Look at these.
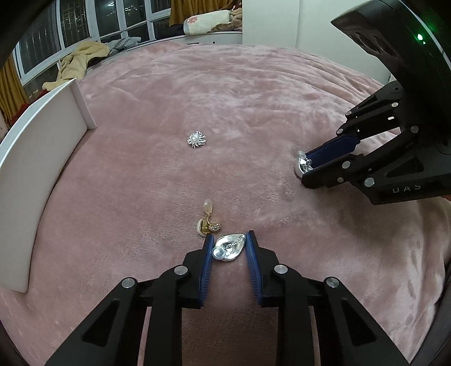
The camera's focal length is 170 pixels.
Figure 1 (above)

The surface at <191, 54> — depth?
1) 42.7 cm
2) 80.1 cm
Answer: 1) 42.7 cm
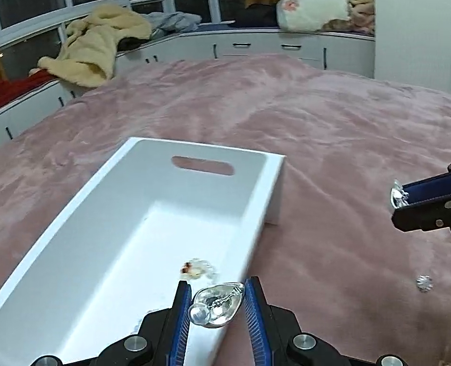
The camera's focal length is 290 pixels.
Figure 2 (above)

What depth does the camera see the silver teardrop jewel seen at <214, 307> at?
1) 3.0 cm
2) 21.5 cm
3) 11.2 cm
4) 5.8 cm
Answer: 3) 11.2 cm
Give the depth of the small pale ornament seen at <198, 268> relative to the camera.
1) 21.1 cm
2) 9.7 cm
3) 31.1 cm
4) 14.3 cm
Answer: 3) 31.1 cm
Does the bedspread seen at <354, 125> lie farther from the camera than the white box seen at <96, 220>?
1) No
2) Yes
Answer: 2) Yes
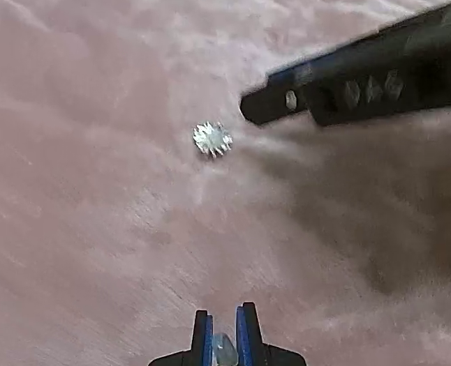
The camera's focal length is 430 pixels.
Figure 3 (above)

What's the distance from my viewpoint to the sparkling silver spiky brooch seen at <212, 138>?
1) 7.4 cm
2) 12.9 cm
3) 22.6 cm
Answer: 3) 22.6 cm
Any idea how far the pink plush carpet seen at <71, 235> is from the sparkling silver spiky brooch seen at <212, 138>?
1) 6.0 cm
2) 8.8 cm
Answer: 2) 8.8 cm
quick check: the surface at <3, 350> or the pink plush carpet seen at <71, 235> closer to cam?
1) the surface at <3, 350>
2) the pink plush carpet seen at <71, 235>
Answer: 1) the surface at <3, 350>
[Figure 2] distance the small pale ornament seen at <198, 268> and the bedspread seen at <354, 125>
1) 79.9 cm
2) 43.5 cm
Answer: 2) 43.5 cm
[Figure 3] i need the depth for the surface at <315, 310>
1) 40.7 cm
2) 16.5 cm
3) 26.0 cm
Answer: 2) 16.5 cm
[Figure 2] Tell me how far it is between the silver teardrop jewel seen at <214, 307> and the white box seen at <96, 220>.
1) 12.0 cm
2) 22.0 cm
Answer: 2) 22.0 cm
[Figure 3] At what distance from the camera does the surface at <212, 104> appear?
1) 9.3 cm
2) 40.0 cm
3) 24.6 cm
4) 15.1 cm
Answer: 3) 24.6 cm
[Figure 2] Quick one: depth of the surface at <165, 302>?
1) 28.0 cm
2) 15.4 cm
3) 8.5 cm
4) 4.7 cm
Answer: 1) 28.0 cm
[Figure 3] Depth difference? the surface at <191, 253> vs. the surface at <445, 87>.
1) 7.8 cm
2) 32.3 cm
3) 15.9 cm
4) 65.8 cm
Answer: 1) 7.8 cm
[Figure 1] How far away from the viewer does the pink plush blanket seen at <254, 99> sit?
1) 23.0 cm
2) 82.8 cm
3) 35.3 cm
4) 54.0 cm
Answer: 1) 23.0 cm
